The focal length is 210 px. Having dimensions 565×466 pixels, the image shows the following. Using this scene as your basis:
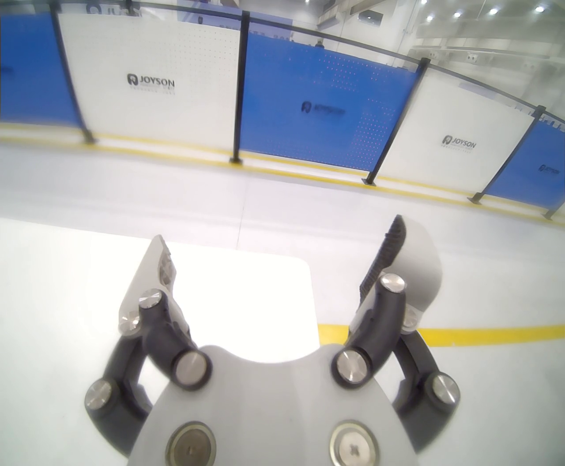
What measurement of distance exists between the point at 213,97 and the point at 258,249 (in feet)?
4.570

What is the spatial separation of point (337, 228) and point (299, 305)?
125.9 cm

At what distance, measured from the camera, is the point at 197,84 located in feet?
5.590

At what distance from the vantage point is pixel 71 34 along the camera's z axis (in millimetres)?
1407

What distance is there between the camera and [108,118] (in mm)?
1856

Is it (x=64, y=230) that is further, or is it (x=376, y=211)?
(x=376, y=211)

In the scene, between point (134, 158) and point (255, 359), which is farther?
point (134, 158)

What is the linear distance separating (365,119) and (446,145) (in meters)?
0.917

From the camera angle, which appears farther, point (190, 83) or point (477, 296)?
point (190, 83)

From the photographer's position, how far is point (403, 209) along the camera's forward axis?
6.446 feet

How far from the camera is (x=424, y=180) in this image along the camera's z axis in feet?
7.700

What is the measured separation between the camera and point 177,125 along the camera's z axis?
1.919 metres

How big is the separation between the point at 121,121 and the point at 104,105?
0.178m

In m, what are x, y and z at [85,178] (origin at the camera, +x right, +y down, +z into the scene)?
(-1.519, -0.359, 1.546)

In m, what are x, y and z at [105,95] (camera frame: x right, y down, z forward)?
(-1.547, -1.125, 1.725)

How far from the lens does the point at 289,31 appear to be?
4.943ft

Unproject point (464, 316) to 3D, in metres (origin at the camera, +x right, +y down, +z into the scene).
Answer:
(1.092, 0.552, 1.227)

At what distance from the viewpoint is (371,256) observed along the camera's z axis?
4.795 feet

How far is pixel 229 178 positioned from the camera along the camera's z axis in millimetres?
1838

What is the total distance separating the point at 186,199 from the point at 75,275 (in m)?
1.260

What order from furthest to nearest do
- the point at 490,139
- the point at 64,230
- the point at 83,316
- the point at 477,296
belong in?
the point at 490,139, the point at 477,296, the point at 64,230, the point at 83,316

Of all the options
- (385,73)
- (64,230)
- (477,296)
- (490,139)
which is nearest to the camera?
(64,230)

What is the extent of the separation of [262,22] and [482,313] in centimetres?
248.1
